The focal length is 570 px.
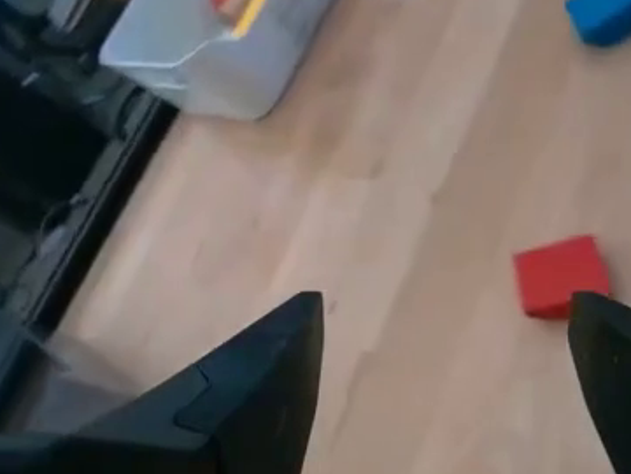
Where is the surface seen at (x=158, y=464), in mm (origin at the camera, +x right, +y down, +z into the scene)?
(-13, 20, 52)

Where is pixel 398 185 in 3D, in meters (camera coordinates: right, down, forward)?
(0.051, -0.032, 0.343)

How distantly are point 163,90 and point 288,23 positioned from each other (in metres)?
0.117

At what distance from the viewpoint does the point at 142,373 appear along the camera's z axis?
41.1cm

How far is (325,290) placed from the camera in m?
0.344

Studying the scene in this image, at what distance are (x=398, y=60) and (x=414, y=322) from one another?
191 mm

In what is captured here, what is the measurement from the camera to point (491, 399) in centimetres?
25.7

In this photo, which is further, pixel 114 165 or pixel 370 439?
pixel 114 165

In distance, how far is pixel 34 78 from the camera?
234.8 centimetres

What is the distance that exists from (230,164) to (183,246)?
0.239 feet

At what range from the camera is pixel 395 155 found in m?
0.355

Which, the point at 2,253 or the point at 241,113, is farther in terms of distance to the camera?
the point at 2,253

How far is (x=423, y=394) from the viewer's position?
0.279 meters

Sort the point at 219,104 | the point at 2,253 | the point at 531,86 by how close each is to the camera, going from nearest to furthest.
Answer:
the point at 531,86 < the point at 219,104 < the point at 2,253

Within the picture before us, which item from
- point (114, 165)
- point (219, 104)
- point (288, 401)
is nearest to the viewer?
point (288, 401)

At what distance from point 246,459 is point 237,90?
15.04 inches

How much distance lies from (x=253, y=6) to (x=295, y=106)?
104mm

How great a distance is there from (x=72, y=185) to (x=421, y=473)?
2502 millimetres

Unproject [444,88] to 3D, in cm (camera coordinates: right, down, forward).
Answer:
(8.3, -9.5, 35.3)

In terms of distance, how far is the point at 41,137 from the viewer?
2.388 m

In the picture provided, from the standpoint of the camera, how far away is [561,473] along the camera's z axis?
227mm

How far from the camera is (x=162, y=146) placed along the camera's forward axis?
0.527m

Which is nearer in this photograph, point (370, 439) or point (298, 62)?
point (370, 439)
